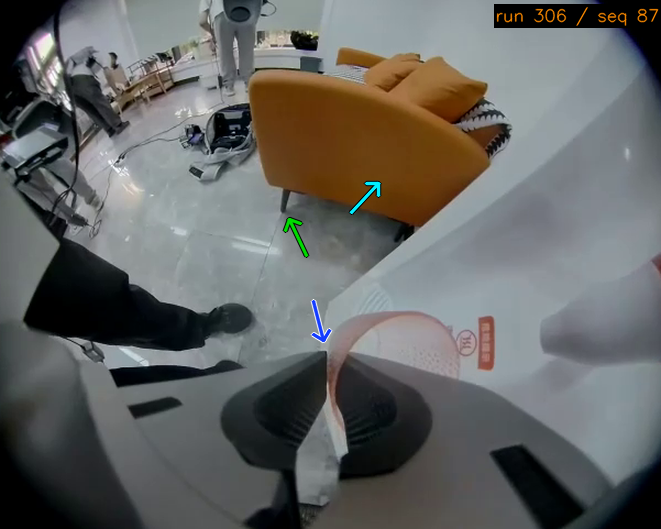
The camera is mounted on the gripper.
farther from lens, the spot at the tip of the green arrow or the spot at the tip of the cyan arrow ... The spot at the tip of the green arrow
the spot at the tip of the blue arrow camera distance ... 583 millimetres
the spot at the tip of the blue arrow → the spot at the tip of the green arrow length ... 541 millimetres
